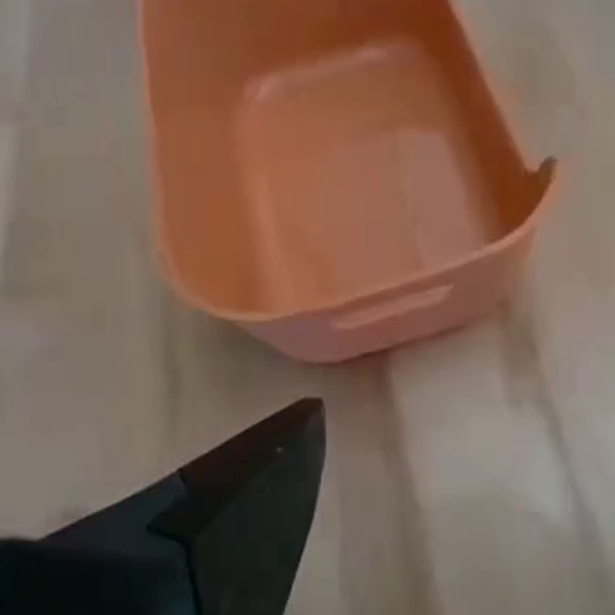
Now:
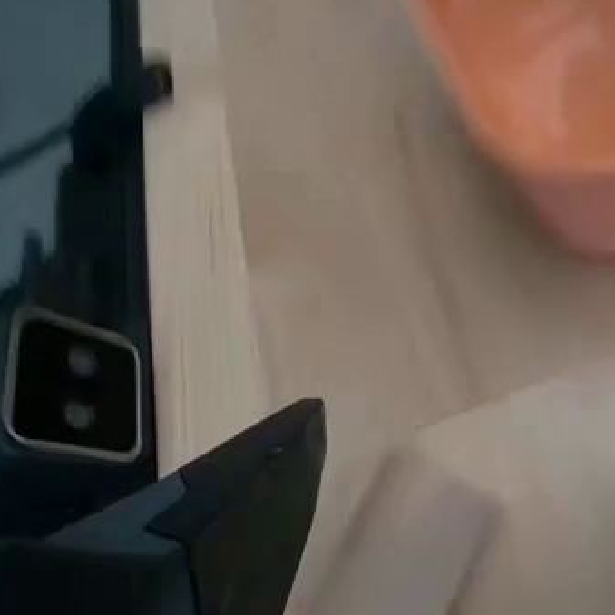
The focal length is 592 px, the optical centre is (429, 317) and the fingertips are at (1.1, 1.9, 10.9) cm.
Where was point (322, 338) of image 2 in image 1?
[49, 392]
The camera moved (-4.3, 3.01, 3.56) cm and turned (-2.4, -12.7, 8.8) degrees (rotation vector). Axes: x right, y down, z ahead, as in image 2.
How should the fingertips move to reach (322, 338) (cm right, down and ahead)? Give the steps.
In image 1: (49, 392)
Lens distortion: small
Corrected for the turn = (49, 392) rotated by (2.4, 12.7, -8.8) degrees = (227, 402)
Shift in x = 227 - 322 = -95 px
Pixels from centre = 227 - 429 = -202 px
Depth = (focal length * move right - pixels from centre * move ahead) / shift = (592 * (-4.3) - (-202) * 3.56) / (-95) = (-2545.6 - (-719.12)) / (-95) = -1826.48 / (-95) = 19.2 cm
Right of the camera = (x - centre x) * depth / focal length = (322 - 429) * 19.2 / 592 = -3.5 cm
Down from the camera = (y - centre y) * depth / focal length = (338 - 317) * 19.2 / 592 = 0.7 cm
From the fingertips = (right, down, depth) - fingertips = (-3.5, 0.7, 19.2) - (1.1, 1.9, 10.9) = (-4.6, -1.2, 8.3) cm
Between the fingers? no
